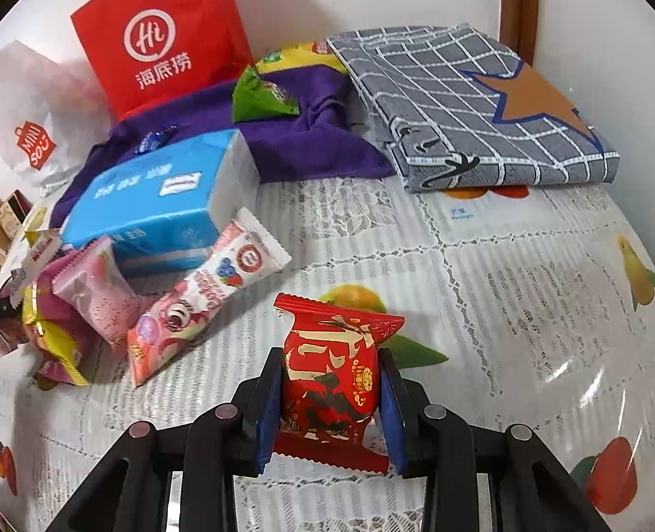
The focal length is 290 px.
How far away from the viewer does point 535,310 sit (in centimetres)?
13.8

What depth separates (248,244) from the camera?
0.153 metres

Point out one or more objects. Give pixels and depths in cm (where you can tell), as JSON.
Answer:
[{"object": "white-and-pink wrapper", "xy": [211, 291], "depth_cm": 14.5}, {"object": "red paper bag", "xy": [163, 38]}, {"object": "folded checked cloth", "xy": [472, 105], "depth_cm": 24.1}, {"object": "red snack packet", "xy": [329, 381], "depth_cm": 9.3}]

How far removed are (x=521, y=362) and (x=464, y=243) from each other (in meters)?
0.083

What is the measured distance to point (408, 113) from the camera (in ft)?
0.651

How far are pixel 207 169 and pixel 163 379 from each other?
4.91 inches

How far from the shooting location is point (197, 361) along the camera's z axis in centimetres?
14.9

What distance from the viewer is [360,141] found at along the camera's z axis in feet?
0.694

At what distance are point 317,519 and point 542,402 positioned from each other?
0.406ft

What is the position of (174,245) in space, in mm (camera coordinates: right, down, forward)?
(-93, -14, 161)

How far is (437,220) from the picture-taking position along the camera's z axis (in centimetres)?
18.6

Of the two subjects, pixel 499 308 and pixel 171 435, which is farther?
pixel 499 308

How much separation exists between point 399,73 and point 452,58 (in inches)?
4.23

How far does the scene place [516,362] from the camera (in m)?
0.123

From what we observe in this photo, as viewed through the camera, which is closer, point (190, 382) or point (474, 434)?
point (474, 434)

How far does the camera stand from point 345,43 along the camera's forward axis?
29.0cm

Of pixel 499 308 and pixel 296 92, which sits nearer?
pixel 499 308

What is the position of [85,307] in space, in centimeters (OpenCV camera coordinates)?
(-15.5, 2.4, 13.9)
